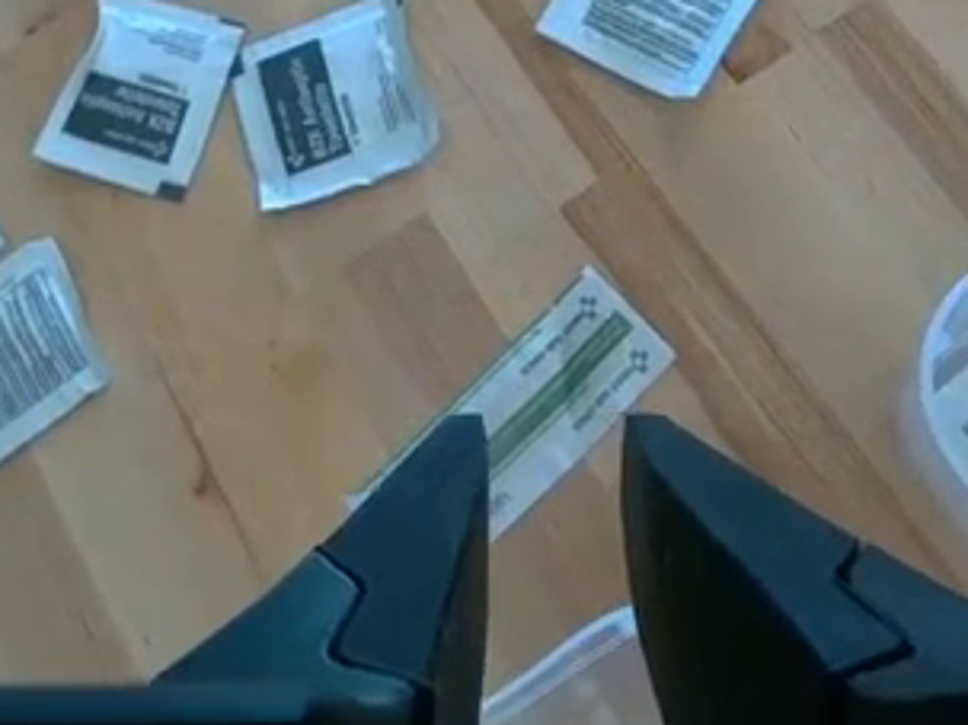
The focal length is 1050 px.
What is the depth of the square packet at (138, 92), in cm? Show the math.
True size ≈ 5.6 cm
Endpoints: (108, 179), (169, 4)
Apparent size = √((169 - 108)² + (179 - 4)²) = 185 px
Distance from the camera = focal length · true size / apparent size = 1050 · 5.6 / 185 = 31.8 cm
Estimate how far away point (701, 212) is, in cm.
27.0
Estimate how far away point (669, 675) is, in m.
0.090
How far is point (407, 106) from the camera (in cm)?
29.0
